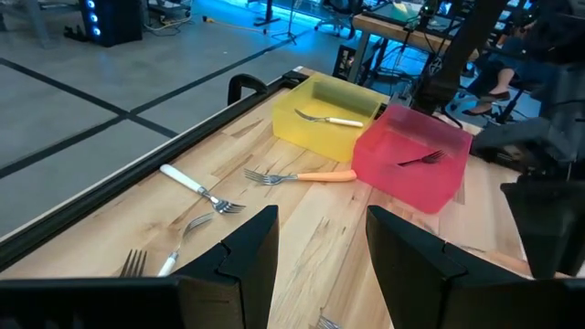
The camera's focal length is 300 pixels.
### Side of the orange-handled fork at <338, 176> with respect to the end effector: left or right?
Right

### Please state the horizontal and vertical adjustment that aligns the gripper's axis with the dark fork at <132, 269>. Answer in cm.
Left by 20.0 centimetres / down by 17.3 centimetres

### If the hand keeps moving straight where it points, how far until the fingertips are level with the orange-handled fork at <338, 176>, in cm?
39.2 centimetres

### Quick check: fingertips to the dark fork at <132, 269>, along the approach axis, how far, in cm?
18.3 centimetres

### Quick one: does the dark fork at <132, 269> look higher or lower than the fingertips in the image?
Lower

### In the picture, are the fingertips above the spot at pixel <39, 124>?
No

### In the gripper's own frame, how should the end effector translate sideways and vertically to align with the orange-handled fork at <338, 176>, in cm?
Right by 6.5 centimetres / down by 14.0 centimetres

